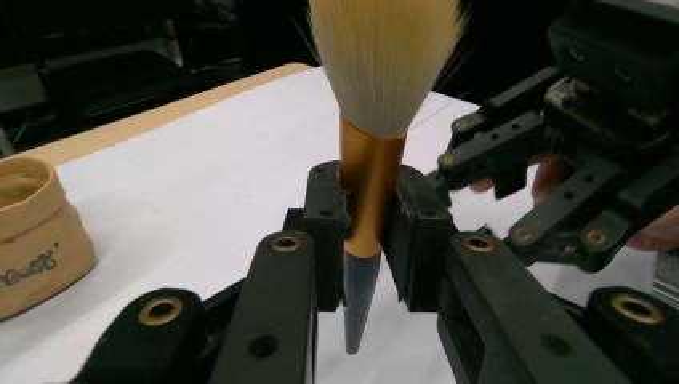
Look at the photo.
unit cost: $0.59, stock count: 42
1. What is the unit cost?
$0.59
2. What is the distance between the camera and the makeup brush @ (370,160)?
The makeup brush @ (370,160) sits about 0.086 m away.
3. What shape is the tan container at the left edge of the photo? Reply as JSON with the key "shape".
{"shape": "round"}
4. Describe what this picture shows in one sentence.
A black gripper holds a fluffy brush with a gold and grey handle upright above a white table surface, with a tan container on the left and another black gripper and part of a hand on the right.
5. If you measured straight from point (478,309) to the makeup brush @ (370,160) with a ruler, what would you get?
0.041 m or so.
